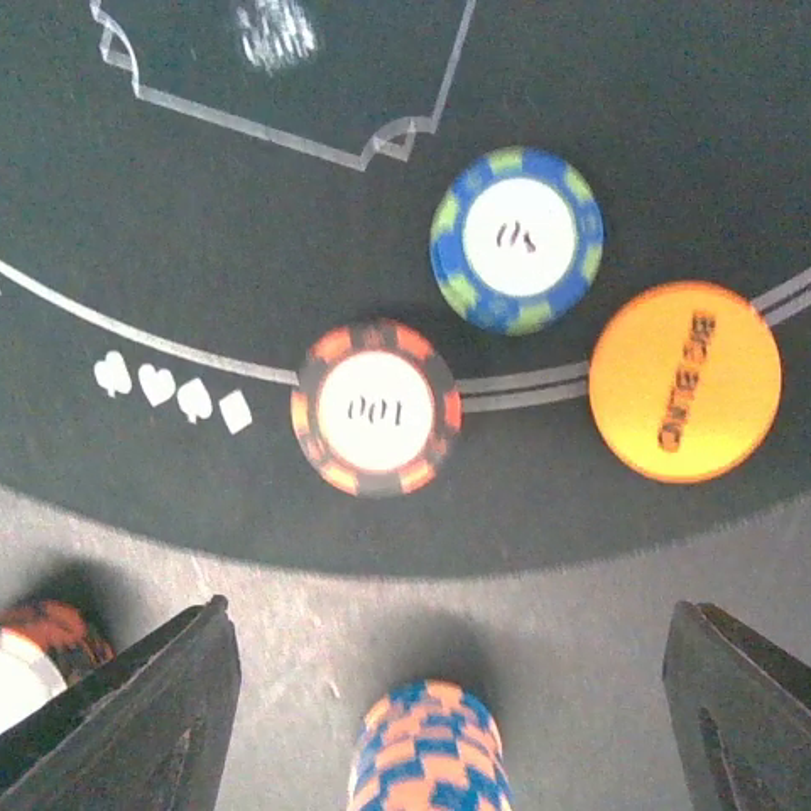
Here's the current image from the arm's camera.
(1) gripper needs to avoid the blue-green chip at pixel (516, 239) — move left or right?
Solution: Left.
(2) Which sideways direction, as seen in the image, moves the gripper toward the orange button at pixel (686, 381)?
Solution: Right.
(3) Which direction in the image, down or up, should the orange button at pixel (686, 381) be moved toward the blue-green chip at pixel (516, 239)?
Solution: Up.
